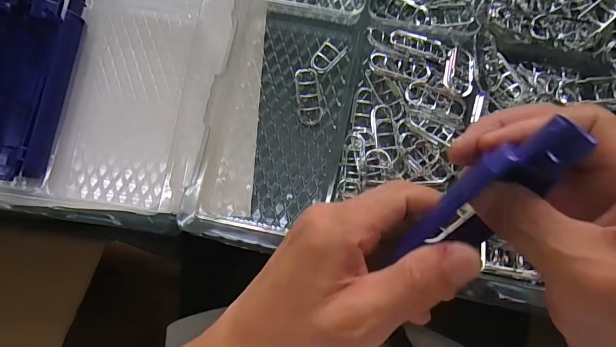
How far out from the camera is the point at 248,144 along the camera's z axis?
344 millimetres

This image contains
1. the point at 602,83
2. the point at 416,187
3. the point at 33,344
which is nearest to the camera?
the point at 416,187

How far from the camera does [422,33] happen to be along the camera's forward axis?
0.34 m

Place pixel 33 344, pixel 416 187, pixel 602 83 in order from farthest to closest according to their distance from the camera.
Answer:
1. pixel 33 344
2. pixel 602 83
3. pixel 416 187

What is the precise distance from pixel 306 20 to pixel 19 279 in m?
0.56

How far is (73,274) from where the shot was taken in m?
0.61

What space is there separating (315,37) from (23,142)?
0.899ft

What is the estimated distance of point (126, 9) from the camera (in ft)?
1.22

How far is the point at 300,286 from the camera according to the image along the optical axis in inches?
7.21

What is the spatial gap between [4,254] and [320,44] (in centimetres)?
54.7

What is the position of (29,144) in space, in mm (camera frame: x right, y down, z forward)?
(-238, -25, 324)

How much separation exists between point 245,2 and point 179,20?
69 millimetres

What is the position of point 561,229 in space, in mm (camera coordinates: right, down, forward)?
(106, 23, 158)

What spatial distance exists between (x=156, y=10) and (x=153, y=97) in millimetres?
91

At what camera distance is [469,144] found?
0.18 m

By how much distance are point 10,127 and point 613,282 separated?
426 mm

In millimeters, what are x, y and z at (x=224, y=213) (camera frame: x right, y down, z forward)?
(-73, 34, 329)

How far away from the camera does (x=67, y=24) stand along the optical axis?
1.127ft

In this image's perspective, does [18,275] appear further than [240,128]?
Yes

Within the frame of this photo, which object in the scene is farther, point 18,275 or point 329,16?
point 18,275

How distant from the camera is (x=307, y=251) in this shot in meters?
0.19

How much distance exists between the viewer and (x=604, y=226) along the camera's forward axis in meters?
0.16
